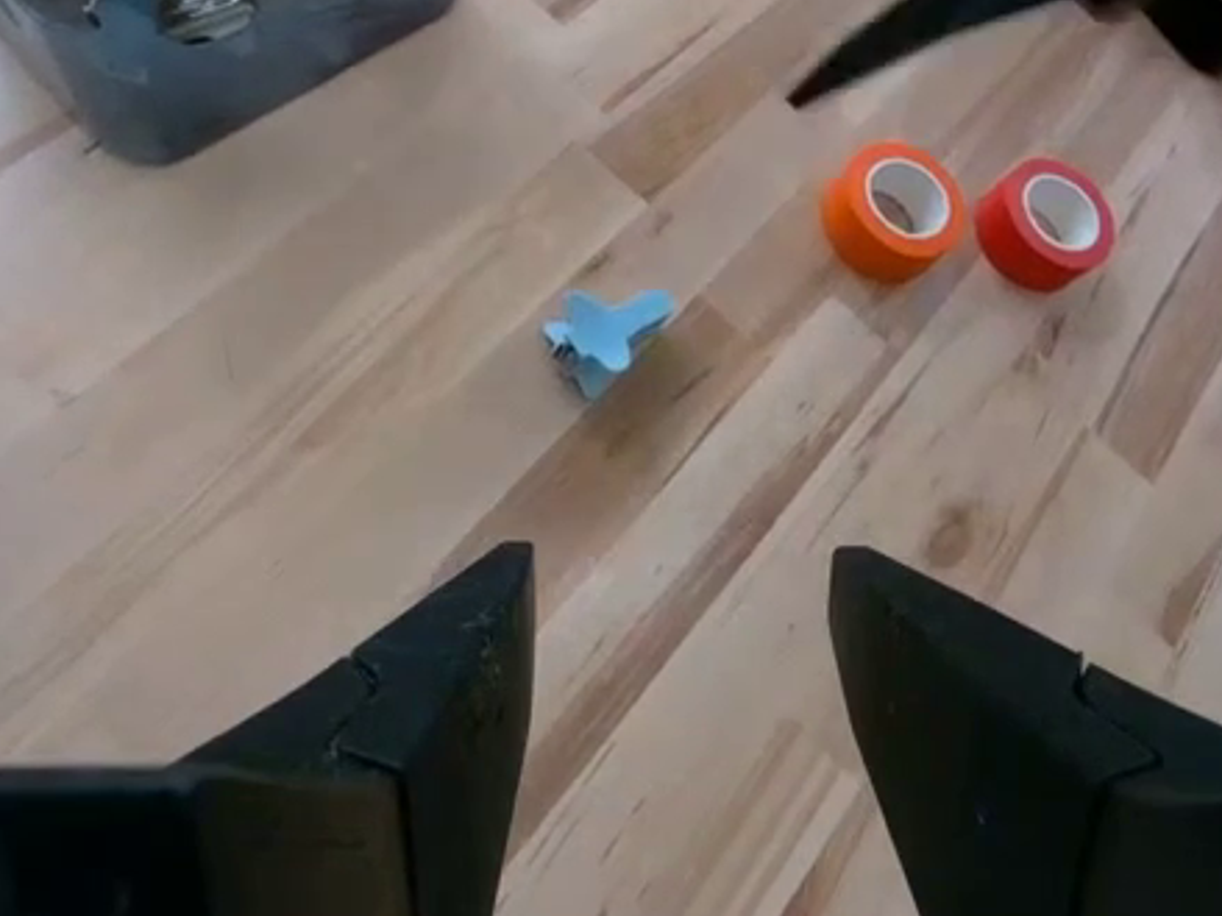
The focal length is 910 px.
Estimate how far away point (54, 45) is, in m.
0.30
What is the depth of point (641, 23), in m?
0.44
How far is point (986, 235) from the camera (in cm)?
45.0
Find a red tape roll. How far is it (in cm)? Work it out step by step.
Pixel: (1045, 224)
Edges: (1012, 171), (1076, 279)
Size in pixels = √((1076 - 1012)² + (279 - 171)²) = 126 px
True size ≈ 6.2 cm
Depth = focal length · true size / size in pixels = 910 · 6.2 / 126 = 44.8 cm
